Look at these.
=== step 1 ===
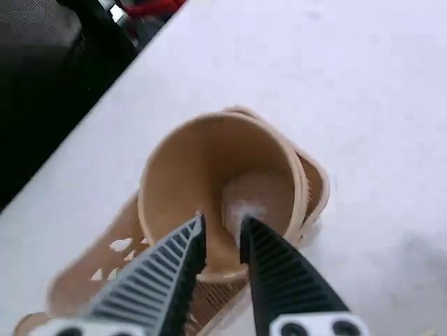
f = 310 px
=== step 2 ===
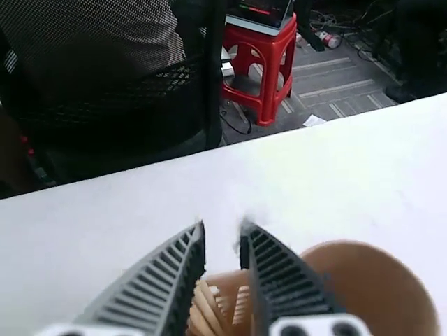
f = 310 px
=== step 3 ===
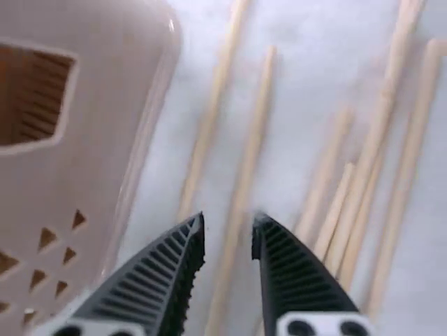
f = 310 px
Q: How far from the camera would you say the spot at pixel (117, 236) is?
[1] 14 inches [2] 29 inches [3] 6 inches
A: [3]
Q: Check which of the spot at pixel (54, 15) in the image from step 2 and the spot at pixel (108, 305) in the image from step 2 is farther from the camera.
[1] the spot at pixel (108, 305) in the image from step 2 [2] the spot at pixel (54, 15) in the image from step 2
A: [2]
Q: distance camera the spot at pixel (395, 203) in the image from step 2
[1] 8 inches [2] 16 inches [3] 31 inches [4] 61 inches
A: [2]
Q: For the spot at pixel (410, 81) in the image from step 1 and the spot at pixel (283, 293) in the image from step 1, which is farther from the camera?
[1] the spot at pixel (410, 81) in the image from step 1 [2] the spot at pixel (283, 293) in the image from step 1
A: [1]
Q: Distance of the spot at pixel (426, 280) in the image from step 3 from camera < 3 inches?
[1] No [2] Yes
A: [1]
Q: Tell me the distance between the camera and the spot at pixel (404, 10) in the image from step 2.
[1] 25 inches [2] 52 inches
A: [2]
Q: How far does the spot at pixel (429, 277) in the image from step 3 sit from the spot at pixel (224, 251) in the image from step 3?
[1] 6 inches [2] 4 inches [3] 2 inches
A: [2]
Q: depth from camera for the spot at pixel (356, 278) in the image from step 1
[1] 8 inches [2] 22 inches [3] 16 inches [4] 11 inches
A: [4]
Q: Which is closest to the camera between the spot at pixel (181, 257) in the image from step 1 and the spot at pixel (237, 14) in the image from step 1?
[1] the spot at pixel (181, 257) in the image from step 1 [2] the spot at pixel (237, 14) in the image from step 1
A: [1]
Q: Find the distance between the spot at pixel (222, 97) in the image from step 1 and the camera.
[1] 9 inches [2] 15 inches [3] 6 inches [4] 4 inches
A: [2]
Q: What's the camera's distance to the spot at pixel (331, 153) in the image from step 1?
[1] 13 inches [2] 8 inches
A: [1]
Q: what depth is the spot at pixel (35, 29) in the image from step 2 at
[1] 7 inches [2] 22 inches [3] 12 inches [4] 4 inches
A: [2]
